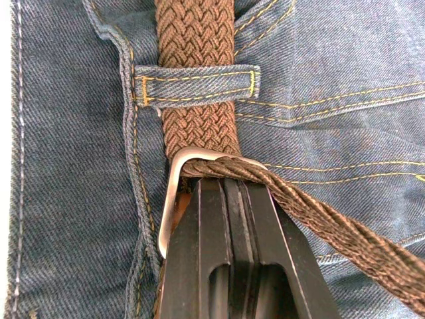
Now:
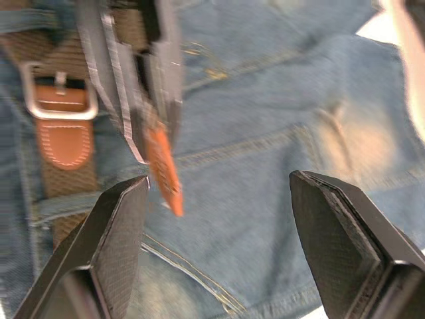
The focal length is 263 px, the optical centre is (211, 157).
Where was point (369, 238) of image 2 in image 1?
on the gripper
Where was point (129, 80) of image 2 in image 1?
moved
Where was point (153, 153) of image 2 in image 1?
moved
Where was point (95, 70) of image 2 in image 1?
moved
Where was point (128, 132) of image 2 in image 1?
moved
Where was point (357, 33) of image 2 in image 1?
out of view
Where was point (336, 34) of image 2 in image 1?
out of view
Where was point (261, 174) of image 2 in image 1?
out of view
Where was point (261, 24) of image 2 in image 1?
out of view
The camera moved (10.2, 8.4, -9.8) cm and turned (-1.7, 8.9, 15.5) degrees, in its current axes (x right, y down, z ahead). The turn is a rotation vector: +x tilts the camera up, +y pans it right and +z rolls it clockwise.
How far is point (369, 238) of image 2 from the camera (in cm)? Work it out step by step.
Same point in image 1: it moves with the camera, so can't triangulate
Estimated depth: about 6.0 cm
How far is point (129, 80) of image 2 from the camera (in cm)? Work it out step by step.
Same point in image 1: it moved, so can't triangulate
Estimated depth: about 9.4 cm
